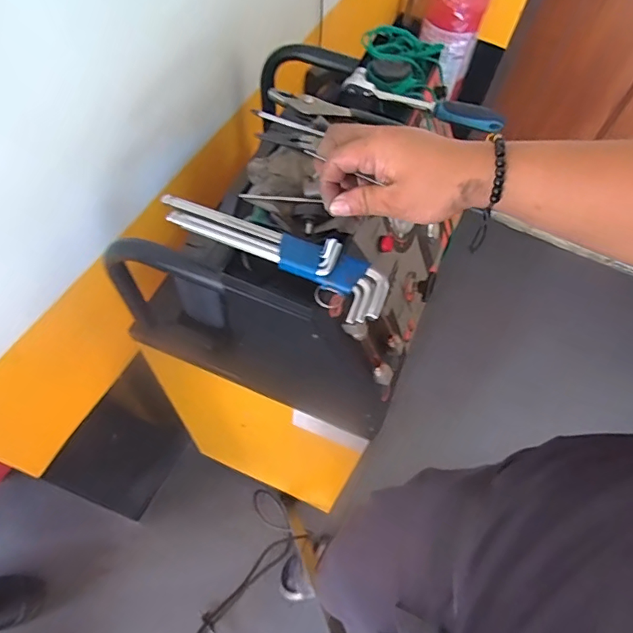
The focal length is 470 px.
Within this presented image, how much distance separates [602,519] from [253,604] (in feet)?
3.48

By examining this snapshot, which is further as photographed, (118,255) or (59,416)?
(59,416)

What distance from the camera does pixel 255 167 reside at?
1.673 ft

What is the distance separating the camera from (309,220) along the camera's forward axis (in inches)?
18.03

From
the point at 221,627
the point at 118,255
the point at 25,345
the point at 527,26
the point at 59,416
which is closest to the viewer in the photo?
the point at 118,255

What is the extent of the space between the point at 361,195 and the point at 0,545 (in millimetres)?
1349

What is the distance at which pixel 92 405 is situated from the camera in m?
0.75

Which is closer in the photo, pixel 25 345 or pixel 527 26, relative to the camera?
pixel 25 345

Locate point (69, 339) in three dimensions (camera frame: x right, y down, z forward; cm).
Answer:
(-34.6, 3.2, 66.6)

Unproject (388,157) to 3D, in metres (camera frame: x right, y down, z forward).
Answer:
(0.053, -0.116, 0.348)

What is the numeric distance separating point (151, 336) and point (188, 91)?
40.6 cm

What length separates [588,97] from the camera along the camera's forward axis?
1.35m

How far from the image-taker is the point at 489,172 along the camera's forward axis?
340 mm

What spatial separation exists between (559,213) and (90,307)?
0.59 m

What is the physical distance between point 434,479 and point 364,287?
259 mm

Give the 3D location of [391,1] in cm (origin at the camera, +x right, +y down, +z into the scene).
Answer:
(20.6, -86.3, 129.8)

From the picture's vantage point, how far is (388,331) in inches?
21.62

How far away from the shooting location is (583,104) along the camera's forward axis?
136.7 centimetres

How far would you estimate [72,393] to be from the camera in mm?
715

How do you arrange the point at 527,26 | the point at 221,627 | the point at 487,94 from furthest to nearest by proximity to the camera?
the point at 487,94 → the point at 527,26 → the point at 221,627

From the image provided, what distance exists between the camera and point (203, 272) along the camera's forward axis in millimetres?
468

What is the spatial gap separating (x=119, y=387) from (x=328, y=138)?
2.705 feet

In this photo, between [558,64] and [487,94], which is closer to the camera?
[558,64]
